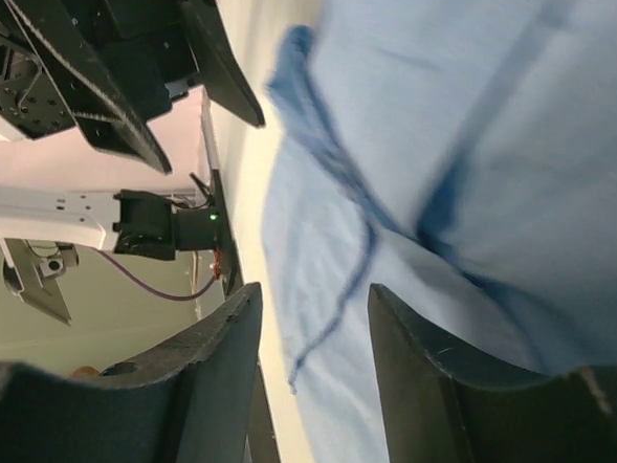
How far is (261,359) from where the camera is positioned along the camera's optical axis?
1.477 ft

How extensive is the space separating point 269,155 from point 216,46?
12.8 cm

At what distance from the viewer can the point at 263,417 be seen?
452 mm

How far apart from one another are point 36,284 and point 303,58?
0.943m

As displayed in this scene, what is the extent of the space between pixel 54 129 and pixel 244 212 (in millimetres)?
205

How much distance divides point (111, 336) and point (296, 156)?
1.695 metres

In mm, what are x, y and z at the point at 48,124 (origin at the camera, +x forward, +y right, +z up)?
(342, -214, 89)

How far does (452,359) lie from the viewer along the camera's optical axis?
0.076m

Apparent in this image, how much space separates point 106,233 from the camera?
20.58 inches

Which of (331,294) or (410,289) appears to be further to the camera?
(331,294)

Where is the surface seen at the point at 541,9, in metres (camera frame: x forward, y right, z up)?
(0.104, 0.059, 0.057)

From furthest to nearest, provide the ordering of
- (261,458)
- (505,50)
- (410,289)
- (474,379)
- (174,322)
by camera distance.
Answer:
(174,322)
(261,458)
(410,289)
(505,50)
(474,379)

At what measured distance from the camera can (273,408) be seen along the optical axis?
0.412 meters

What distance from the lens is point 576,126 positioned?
0.315 feet

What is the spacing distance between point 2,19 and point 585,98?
0.337 metres

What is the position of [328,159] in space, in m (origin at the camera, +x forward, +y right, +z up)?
(0.222, 0.010, 0.039)

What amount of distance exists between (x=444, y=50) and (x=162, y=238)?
0.496m

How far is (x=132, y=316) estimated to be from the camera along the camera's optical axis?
168.9 cm

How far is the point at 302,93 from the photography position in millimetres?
244

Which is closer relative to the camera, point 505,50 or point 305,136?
point 505,50

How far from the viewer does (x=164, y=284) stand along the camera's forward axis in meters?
1.688

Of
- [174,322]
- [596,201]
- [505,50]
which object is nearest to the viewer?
[596,201]

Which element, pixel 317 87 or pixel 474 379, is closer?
pixel 474 379
